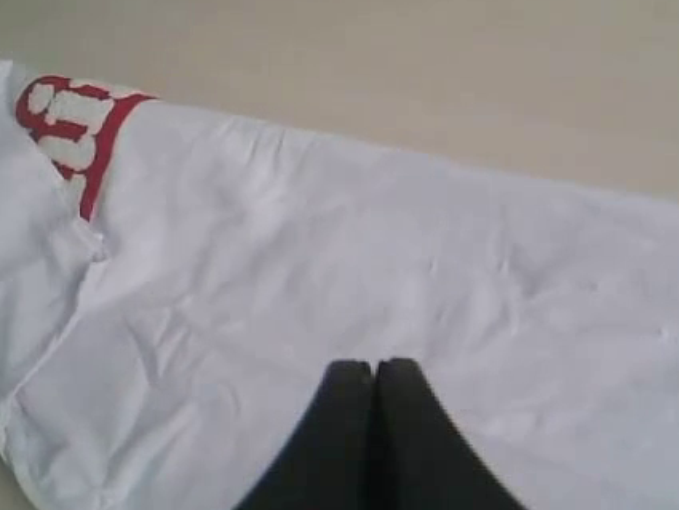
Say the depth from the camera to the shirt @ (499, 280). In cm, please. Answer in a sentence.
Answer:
From where the picture was taken, the shirt @ (499, 280) is about 38 centimetres away.
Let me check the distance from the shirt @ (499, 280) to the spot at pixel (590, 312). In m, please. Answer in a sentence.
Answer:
The real-world distance between the shirt @ (499, 280) and the spot at pixel (590, 312) is approximately 0.04 metres.
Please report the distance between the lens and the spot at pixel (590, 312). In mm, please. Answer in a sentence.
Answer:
The depth of the spot at pixel (590, 312) is 354 millimetres.
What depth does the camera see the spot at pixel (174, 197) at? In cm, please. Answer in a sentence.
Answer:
The estimated depth of the spot at pixel (174, 197) from the camera is 45 centimetres.
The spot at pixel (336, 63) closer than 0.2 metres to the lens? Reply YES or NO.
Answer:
NO.
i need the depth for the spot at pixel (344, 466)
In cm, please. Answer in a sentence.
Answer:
From where the picture was taken, the spot at pixel (344, 466) is about 9 centimetres away.
